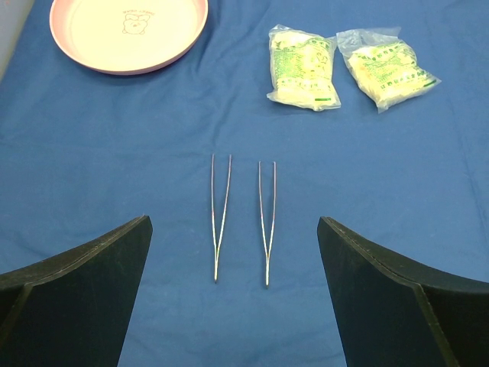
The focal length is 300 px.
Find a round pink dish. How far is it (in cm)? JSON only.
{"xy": [121, 37], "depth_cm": 40.2}
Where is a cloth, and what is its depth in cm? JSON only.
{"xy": [101, 151], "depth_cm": 34.0}
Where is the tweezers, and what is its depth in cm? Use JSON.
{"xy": [216, 244], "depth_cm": 30.5}
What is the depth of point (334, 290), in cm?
12.5
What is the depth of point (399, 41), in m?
0.388
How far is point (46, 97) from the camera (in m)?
0.366
